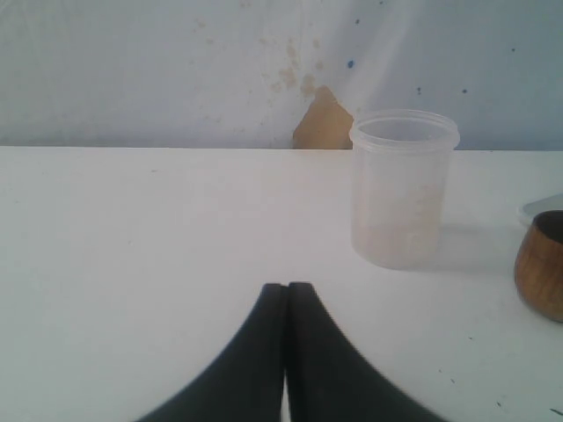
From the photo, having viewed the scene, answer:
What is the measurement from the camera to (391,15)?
0.677 m

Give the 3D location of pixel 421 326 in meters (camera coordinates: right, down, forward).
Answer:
(0.120, 0.115, 0.371)

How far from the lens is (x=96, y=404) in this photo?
1.020ft

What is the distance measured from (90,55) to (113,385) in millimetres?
587

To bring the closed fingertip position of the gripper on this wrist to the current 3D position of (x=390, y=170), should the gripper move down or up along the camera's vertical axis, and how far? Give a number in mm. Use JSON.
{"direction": "up", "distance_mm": 50}

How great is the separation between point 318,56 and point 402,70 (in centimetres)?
14.1

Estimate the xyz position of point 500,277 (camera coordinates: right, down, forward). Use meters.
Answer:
(0.215, 0.084, 0.427)

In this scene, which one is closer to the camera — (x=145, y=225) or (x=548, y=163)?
(x=145, y=225)

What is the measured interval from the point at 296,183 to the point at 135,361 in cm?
34.8

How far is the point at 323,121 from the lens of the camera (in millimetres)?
760

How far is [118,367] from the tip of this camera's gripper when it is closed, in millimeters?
275

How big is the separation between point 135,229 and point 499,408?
0.405 metres

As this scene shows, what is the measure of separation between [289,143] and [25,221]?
0.430 metres

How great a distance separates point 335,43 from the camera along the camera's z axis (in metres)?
0.702

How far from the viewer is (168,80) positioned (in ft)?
2.452

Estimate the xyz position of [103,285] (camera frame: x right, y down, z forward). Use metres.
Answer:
(-0.175, 0.093, 0.430)

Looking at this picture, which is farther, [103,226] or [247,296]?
[103,226]

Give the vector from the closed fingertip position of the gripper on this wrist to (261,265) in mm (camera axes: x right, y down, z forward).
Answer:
(-21, 45, 333)

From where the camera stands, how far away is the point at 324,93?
74.0cm

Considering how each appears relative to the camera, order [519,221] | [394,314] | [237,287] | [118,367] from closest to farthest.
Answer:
[118,367], [394,314], [237,287], [519,221]

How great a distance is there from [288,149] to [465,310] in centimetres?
46.7

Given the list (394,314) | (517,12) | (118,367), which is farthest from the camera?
(517,12)

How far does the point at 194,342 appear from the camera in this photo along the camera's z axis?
14.19 inches

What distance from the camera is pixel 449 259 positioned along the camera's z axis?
45.5 centimetres

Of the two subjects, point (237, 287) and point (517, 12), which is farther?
point (517, 12)

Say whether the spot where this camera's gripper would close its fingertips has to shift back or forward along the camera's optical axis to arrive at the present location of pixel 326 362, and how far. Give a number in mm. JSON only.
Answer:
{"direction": "back", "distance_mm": 43}

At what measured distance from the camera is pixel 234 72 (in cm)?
73.5
